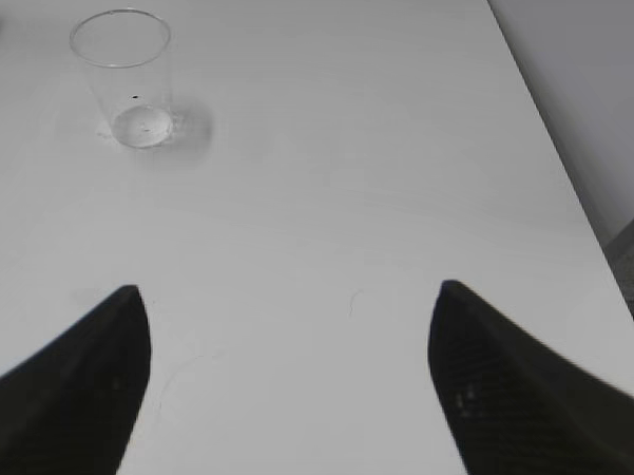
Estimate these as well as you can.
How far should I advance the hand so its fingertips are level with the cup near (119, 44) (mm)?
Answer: 356
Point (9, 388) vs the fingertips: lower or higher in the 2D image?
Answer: lower
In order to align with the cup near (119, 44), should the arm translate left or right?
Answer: left
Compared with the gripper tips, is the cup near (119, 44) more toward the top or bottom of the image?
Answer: top
